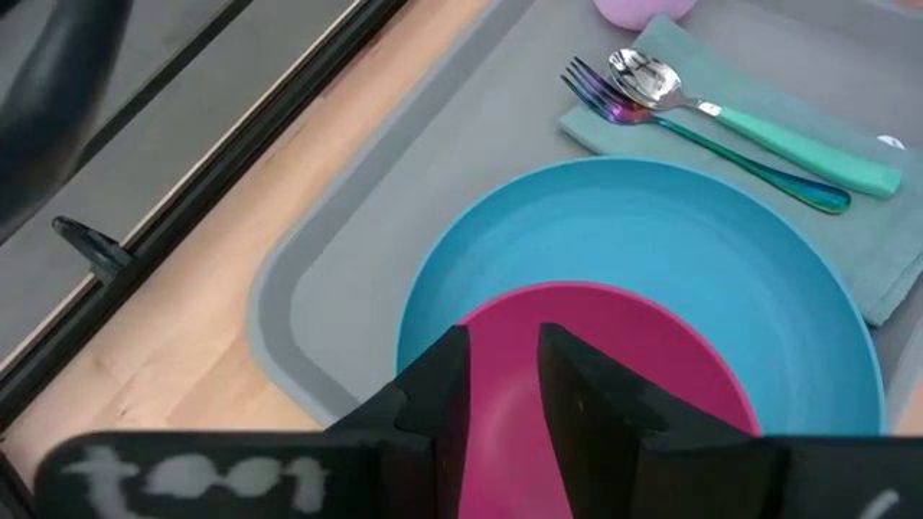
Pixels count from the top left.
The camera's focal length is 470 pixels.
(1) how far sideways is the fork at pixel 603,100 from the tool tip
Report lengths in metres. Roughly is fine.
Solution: Right: 0.09 metres
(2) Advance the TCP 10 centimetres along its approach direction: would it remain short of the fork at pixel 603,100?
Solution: Yes
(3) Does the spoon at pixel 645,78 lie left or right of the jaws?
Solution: Right
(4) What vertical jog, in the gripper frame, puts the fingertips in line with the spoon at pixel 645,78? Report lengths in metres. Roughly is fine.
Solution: Up: 0.07 metres
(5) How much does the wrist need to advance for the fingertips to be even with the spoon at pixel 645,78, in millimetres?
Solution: 272 millimetres
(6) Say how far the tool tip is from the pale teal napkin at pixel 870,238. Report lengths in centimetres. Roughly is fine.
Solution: 29 centimetres
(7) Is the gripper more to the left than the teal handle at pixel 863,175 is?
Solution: Yes
